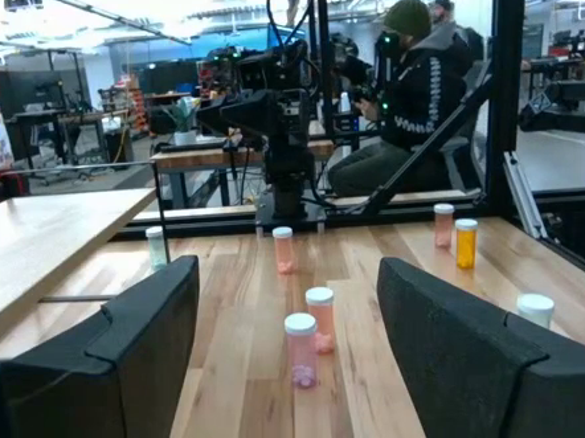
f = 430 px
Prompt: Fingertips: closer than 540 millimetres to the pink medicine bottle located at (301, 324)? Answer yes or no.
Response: Yes.

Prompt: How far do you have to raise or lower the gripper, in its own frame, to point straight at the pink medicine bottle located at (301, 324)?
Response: 163 millimetres down.

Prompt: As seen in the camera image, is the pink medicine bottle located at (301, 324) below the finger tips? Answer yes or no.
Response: Yes.

